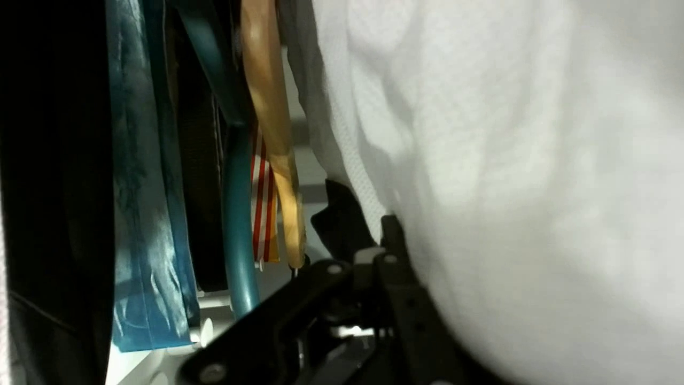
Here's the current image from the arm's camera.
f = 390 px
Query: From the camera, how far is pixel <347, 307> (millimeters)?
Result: 119
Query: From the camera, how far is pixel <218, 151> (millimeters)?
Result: 350
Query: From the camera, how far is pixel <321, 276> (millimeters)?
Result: 115
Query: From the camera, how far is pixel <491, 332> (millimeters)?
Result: 85
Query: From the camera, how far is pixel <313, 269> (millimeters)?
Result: 120
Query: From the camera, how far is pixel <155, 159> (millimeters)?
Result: 223
